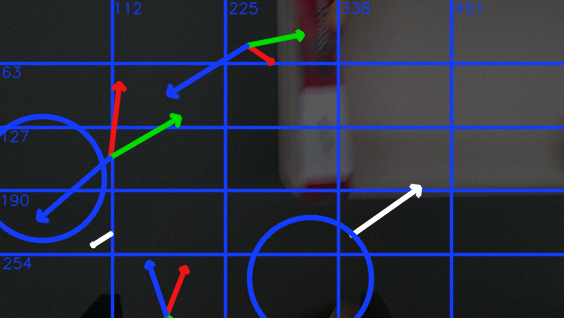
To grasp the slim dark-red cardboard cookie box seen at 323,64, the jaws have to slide right.
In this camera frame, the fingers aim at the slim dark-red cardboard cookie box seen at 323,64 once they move up.
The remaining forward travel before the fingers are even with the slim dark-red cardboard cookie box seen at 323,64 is 17.1 centimetres.
